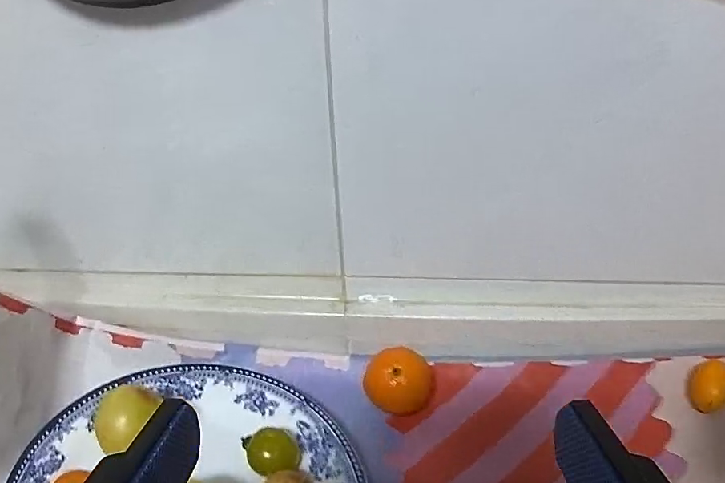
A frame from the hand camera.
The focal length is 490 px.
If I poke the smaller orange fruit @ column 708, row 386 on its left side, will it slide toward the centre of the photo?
no
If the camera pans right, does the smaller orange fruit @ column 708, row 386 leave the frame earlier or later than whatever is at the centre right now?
later
